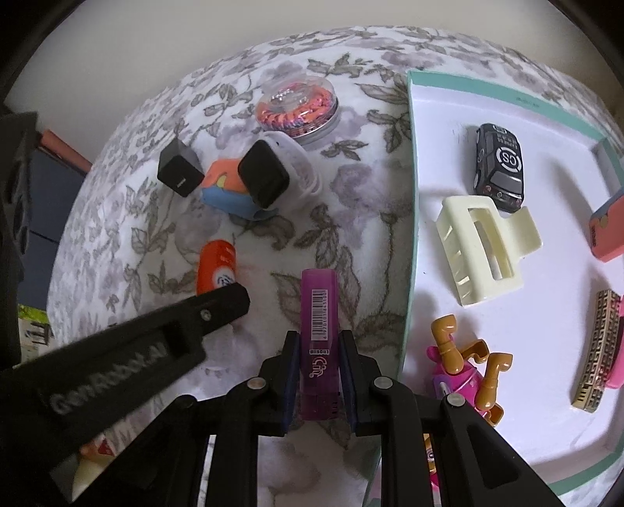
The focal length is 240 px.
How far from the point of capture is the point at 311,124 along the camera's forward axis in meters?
0.156

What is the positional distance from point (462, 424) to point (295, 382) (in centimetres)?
6.4

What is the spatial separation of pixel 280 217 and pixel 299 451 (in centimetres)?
15.5

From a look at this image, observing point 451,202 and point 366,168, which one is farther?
point 366,168

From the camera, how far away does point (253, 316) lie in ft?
0.489

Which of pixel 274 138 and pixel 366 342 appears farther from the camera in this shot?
pixel 274 138

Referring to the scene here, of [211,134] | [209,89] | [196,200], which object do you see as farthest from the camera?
[209,89]

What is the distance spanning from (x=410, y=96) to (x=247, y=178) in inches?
4.84

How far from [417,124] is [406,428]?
191 millimetres

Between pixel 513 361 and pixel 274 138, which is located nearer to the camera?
pixel 513 361

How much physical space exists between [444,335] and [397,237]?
0.209 ft

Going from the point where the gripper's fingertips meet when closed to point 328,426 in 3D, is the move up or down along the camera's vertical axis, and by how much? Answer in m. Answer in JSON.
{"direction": "down", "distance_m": 0.050}

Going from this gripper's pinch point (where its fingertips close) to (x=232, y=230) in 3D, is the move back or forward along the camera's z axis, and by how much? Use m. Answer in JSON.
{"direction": "forward", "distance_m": 0.042}

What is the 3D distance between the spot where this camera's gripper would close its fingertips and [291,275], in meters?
0.044

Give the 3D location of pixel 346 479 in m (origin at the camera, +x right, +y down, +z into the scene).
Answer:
(0.018, 0.124, 0.106)

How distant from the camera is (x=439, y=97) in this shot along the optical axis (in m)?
0.142

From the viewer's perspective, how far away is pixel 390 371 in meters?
0.118

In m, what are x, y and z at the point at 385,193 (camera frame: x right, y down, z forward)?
(0.045, -0.052, 0.143)

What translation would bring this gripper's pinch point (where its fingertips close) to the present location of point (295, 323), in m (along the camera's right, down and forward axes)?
(-0.013, -0.008, 0.011)

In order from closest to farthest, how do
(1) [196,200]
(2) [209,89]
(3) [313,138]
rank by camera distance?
1. (3) [313,138]
2. (1) [196,200]
3. (2) [209,89]

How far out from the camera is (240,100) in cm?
22.5

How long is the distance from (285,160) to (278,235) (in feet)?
0.172

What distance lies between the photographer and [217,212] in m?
0.181

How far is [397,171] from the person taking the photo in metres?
0.145

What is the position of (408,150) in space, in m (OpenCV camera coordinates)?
(0.066, -0.089, 0.146)

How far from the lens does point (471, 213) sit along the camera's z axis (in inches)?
3.88

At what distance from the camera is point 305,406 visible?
109 millimetres
